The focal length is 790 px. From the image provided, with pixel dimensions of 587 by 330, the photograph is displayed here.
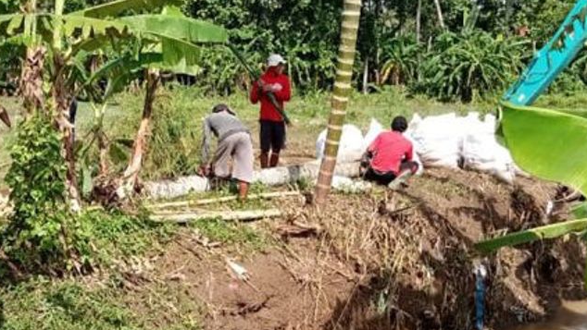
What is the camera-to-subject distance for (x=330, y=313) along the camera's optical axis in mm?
6307

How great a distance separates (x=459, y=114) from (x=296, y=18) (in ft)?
18.1

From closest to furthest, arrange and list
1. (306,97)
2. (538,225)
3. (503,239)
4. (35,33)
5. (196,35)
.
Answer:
1. (503,239)
2. (35,33)
3. (196,35)
4. (538,225)
5. (306,97)

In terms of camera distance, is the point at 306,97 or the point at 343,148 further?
the point at 306,97

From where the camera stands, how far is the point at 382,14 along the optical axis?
21.9 metres

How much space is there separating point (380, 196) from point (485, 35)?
13.8 m

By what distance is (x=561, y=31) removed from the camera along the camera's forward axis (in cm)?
588

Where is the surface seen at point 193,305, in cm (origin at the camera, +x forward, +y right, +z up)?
(563, -72, -102)

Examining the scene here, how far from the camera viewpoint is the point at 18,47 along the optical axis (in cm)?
492

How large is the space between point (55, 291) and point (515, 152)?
136 inches

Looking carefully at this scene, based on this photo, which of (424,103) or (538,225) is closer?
(538,225)

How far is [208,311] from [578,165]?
11.5ft

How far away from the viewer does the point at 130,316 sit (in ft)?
17.3

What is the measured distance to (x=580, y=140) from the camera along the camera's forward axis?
273 cm

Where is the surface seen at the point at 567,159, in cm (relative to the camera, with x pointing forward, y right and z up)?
(272, 89, 2)

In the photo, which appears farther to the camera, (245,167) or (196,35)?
(245,167)

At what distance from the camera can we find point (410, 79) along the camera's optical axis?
68.9 ft

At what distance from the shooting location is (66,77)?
18.5 ft

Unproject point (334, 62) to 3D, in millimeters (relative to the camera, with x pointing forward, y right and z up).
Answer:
(19749, 984, 2519)

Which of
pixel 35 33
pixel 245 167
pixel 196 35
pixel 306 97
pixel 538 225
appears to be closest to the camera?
pixel 35 33

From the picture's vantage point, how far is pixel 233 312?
5.83 meters

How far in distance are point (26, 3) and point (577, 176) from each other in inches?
156

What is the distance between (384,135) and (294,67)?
1156 centimetres
